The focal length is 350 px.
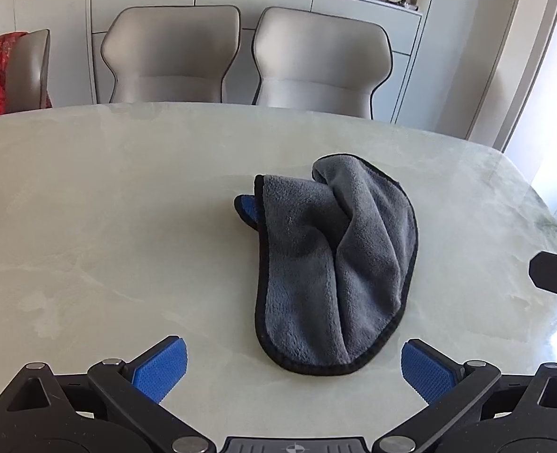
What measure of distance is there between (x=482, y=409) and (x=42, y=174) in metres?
0.53

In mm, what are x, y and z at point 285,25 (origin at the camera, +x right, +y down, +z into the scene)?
(18, -650, 1008)

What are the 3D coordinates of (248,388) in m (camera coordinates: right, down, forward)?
(-0.023, 0.119, 0.241)

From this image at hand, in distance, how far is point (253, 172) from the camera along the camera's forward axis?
455 millimetres

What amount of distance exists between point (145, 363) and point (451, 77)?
154.9 cm

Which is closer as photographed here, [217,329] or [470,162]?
[217,329]

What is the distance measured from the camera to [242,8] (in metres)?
1.10

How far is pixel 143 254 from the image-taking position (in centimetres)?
32.9

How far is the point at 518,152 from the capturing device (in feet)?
3.91

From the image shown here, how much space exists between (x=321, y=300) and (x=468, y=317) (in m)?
0.16

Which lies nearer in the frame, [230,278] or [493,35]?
[230,278]

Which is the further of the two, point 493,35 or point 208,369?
point 493,35

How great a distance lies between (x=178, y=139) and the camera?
503 millimetres

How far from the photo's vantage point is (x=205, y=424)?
0.21m

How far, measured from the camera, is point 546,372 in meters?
0.07

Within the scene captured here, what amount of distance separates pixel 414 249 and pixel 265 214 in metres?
0.17

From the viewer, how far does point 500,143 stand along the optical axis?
1.21m

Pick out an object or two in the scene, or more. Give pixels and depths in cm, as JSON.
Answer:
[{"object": "grey towel", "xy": [335, 266], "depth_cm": 32.1}, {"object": "pale marble table", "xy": [80, 233], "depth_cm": 34.0}]
